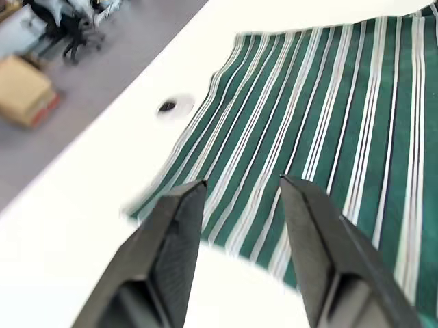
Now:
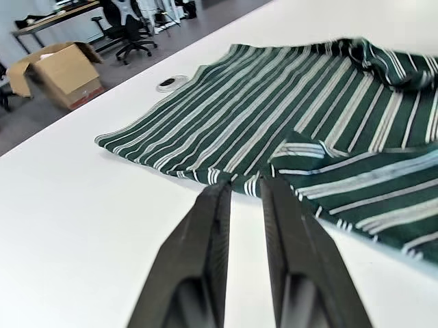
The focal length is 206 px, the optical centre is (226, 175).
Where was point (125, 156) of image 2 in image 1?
hidden
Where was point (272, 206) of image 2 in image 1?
on the gripper
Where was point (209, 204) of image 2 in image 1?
on the gripper
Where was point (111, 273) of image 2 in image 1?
out of view
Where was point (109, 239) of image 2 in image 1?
out of view
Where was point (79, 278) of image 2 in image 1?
out of view
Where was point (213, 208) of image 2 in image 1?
on the gripper
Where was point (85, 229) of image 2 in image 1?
out of view
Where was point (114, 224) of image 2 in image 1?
out of view
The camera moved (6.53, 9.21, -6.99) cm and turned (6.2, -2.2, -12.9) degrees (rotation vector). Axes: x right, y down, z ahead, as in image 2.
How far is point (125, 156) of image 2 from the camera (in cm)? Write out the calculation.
Same point in image 1: hidden, so can't triangulate
Estimated depth ≈ 28.6 cm
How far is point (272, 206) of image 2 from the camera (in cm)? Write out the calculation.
Same point in image 1: it moves with the camera, so can't triangulate
Estimated depth ≈ 7.1 cm
